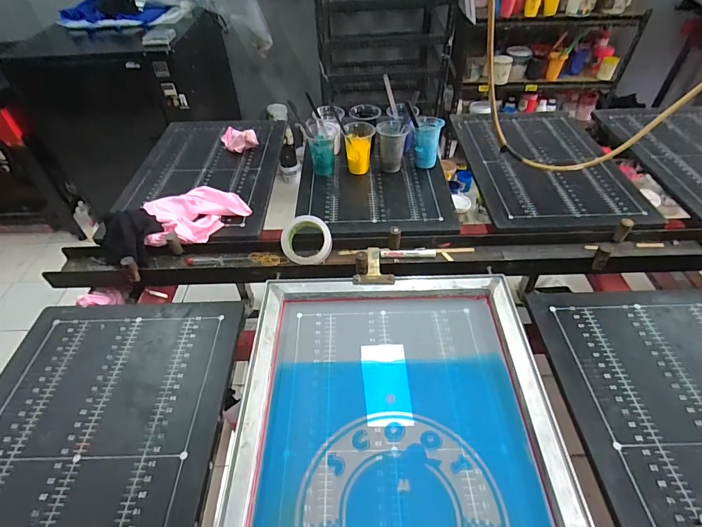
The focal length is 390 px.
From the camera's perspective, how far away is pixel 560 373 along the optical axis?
0.66 m

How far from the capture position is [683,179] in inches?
42.32

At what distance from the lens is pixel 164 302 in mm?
818

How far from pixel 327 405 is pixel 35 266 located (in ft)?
8.17

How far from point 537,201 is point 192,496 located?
38.76 inches

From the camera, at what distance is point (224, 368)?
26.86 inches

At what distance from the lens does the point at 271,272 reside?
836 mm

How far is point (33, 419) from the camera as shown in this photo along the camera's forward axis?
636 mm

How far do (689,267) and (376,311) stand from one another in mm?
713

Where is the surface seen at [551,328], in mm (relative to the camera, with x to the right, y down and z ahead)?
(375, 122, 729)

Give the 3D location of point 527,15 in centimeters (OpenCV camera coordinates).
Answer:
(93.5, -131.4, 206.8)

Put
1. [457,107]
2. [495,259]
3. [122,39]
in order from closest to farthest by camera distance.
1. [495,259]
2. [122,39]
3. [457,107]

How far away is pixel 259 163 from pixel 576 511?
108.6 cm

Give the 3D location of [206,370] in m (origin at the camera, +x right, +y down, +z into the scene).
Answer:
(-0.253, 0.187, 0.683)

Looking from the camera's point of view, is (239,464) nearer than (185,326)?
Yes

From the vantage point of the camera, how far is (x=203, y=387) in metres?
0.66

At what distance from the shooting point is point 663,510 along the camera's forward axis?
52.0 centimetres

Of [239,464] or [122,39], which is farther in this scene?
[122,39]

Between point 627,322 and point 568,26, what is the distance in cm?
217.4

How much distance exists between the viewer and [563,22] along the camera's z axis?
218.3 centimetres

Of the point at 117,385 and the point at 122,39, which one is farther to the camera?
the point at 122,39

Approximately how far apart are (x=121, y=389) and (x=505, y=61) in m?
2.36

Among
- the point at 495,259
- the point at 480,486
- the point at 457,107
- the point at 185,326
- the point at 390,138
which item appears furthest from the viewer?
the point at 457,107
